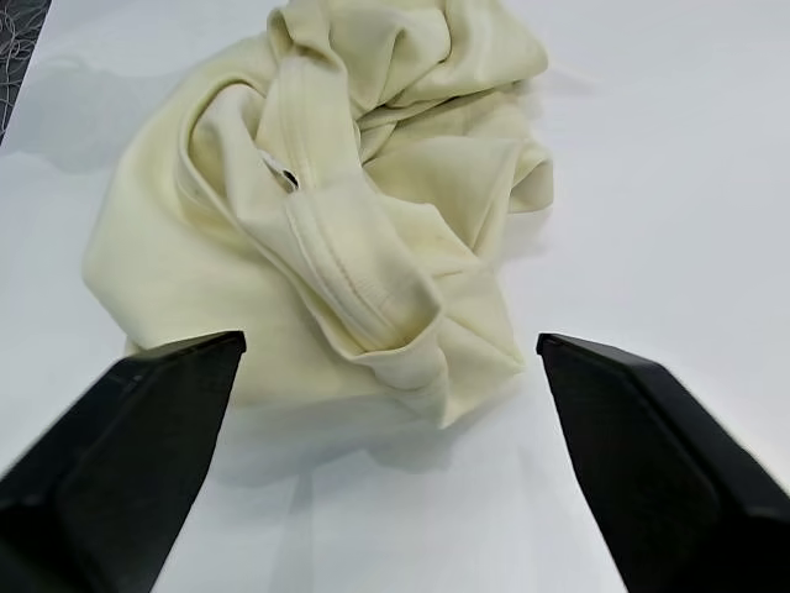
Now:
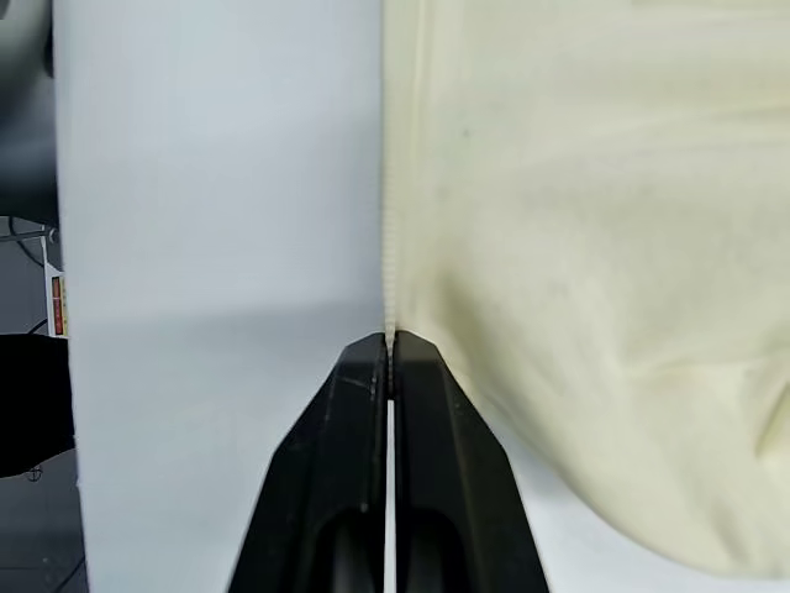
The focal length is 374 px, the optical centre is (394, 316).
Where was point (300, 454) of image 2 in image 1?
on the gripper
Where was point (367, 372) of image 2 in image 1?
on the gripper
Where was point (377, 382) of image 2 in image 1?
on the gripper
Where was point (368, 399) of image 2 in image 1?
on the gripper
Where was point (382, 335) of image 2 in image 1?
on the gripper
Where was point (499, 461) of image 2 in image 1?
on the gripper
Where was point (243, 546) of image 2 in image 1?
on the gripper
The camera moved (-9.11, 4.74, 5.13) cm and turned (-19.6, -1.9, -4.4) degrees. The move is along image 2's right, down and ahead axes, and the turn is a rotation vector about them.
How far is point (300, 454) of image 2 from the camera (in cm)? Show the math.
In image 1: it moves with the camera, so can't triangulate
Depth by eye ~ 6.1 cm
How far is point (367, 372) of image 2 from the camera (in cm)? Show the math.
In image 1: it moves with the camera, so can't triangulate
Depth by eye ~ 7.3 cm
